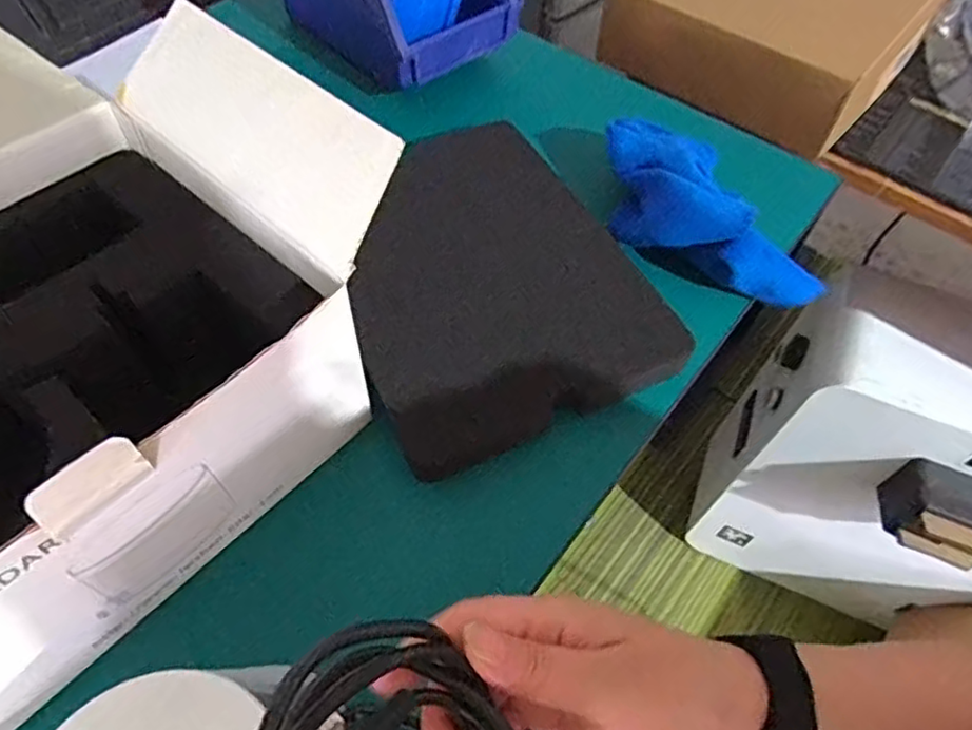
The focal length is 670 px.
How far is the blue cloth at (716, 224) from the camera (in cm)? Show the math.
Endpoints: (609, 124), (824, 291)
Physical span ≈ 20.3 cm
Span in the image = √((824 - 609)² + (291 - 124)²) = 272 px
Distance = focal length × physical span / span in the image = 670 × 20.3 / 272 = 50.0 cm
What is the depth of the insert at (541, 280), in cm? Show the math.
Endpoints: (408, 144), (539, 435)
Physical span ≈ 22.1 cm
Span in the image = √((539 - 408)² + (435 - 144)²) = 319 px
Distance = focal length × physical span / span in the image = 670 × 22.1 / 319 = 46.4 cm
